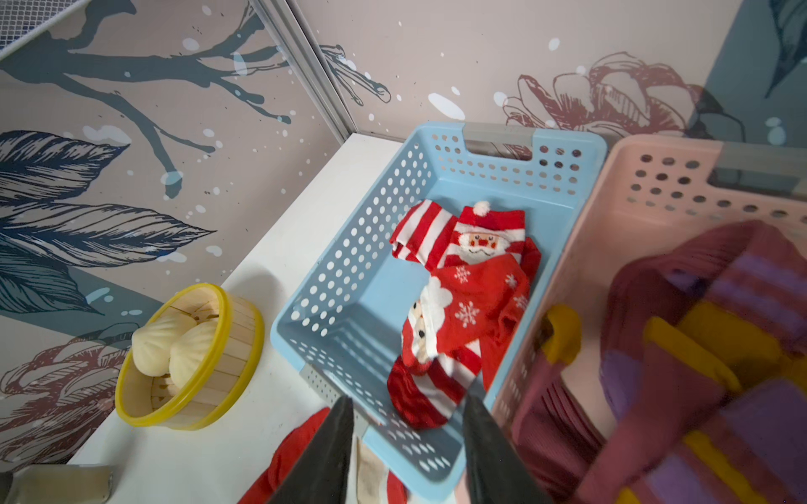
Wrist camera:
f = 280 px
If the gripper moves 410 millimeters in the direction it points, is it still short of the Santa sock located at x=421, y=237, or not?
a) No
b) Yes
a
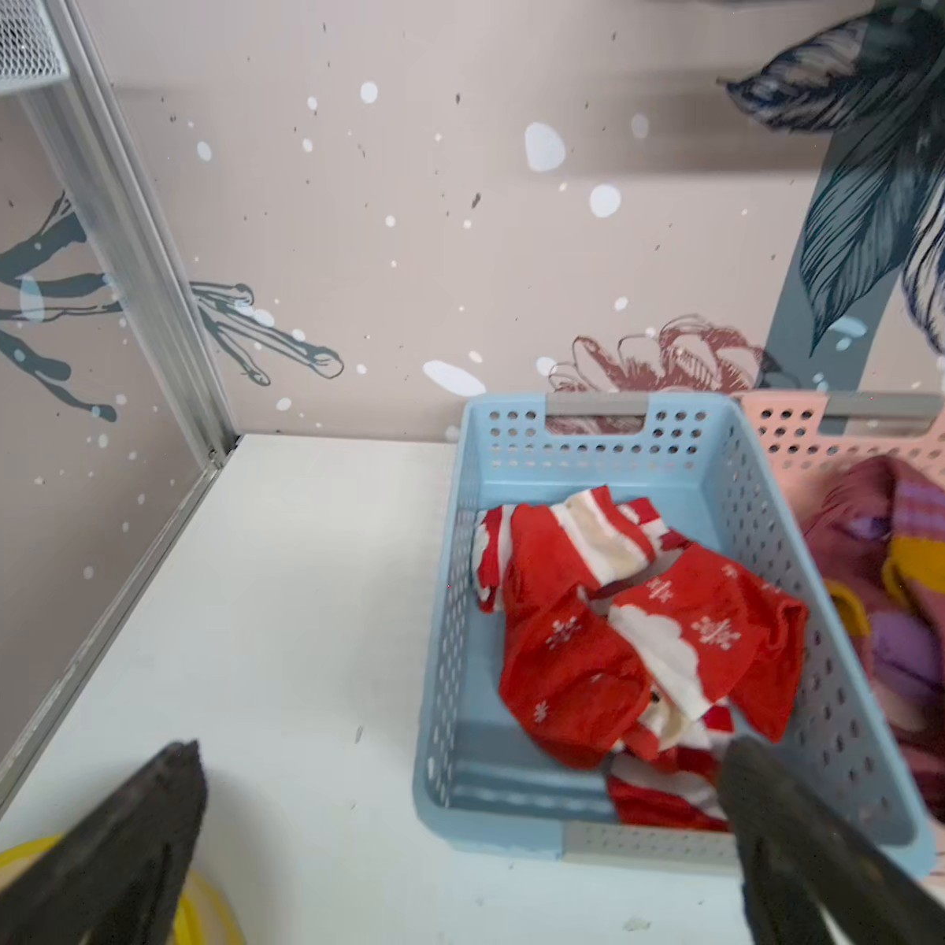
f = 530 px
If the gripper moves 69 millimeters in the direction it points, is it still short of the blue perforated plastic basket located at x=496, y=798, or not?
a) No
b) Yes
b
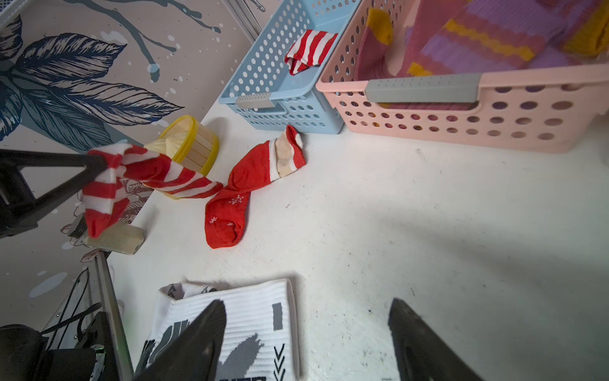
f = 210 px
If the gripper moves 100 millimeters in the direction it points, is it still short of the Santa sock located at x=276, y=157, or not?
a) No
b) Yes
b
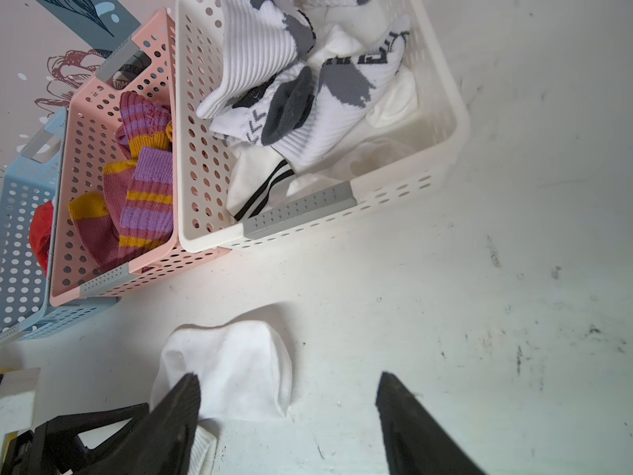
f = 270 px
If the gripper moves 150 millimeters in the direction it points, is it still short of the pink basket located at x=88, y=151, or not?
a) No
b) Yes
b
